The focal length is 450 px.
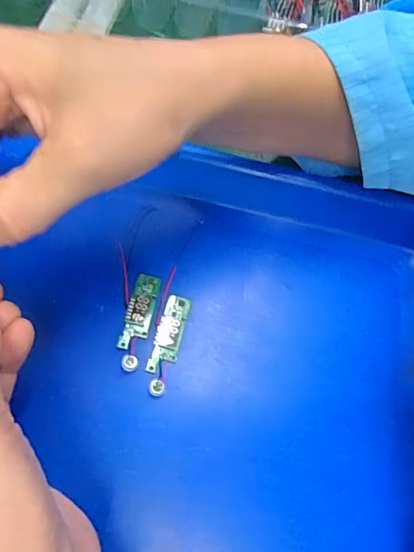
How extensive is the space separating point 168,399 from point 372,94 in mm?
194

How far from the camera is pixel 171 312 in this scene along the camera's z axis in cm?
23.8

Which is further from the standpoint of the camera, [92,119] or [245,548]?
[245,548]

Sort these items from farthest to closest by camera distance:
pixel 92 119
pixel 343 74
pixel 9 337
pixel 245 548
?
pixel 245 548
pixel 343 74
pixel 9 337
pixel 92 119

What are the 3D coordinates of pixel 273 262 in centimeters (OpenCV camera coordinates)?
(4.1, -0.8, 28.2)

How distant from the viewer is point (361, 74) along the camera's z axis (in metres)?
0.202

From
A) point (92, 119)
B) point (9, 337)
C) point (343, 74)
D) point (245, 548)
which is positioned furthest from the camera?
point (245, 548)

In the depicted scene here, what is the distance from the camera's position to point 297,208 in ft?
0.888

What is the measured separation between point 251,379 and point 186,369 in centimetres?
4.0

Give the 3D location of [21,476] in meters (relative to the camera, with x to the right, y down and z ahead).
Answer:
(-0.049, 0.053, 0.121)

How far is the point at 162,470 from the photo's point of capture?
249mm

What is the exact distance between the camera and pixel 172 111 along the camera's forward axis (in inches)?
6.20

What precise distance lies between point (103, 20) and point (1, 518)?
348 mm

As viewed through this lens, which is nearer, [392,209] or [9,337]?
[9,337]

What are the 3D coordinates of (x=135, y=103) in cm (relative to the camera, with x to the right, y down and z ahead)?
(-2.4, -5.7, 14.8)

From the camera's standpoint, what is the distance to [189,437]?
0.856 ft

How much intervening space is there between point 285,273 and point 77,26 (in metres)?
0.245

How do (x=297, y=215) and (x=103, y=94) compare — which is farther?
(x=297, y=215)

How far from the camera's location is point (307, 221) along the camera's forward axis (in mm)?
273

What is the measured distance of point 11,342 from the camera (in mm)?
169

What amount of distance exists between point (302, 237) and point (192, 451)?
14.0 centimetres

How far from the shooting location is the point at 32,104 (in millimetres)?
150
